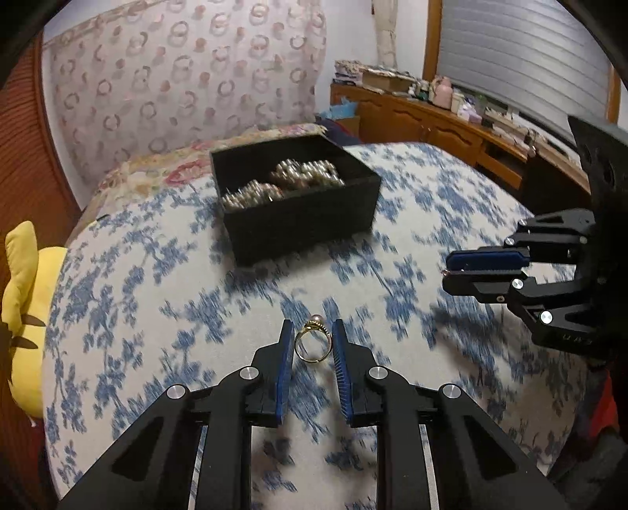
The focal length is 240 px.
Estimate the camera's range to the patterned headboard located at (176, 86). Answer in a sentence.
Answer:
Looking through the camera, the patterned headboard located at (176, 86) is about 121.4 cm away.
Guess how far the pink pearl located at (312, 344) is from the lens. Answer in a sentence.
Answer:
The camera is separated from the pink pearl located at (312, 344) by 14.8 cm.
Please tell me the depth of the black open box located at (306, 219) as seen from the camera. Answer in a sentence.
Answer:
The camera sees the black open box located at (306, 219) at a depth of 17.9 cm.
